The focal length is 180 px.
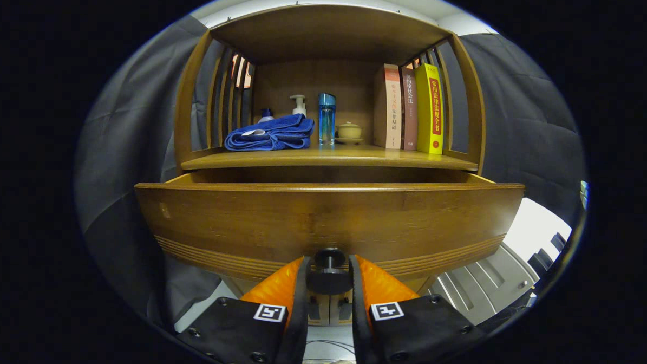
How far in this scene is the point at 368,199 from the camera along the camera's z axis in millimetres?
132

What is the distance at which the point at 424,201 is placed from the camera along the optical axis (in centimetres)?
13.2

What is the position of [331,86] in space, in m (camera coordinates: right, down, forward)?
(0.023, -0.375, 0.523)

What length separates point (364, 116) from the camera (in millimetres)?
552

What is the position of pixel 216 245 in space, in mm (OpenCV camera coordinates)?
(-111, 74, 149)

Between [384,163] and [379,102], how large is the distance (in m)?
0.338

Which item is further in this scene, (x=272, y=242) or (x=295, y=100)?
(x=295, y=100)

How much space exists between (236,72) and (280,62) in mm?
201

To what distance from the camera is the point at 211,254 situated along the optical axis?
6.03 inches

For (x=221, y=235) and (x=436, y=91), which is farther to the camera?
(x=436, y=91)

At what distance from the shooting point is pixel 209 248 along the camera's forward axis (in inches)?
5.95

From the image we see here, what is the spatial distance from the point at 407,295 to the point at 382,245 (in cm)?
7.4

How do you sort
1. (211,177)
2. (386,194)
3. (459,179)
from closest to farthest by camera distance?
(386,194), (459,179), (211,177)

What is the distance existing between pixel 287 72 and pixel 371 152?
0.489 meters

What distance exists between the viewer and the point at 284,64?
494 millimetres

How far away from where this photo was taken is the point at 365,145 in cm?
47.7

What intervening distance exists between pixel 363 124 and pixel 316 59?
0.334 m

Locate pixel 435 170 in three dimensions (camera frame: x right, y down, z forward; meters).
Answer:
(0.220, -0.028, 0.299)

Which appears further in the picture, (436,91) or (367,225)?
(436,91)

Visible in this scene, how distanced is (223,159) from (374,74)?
581 mm

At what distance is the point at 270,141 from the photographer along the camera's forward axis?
0.335 meters

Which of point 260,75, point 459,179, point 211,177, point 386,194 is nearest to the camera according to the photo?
point 386,194

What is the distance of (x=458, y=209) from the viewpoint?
135 mm
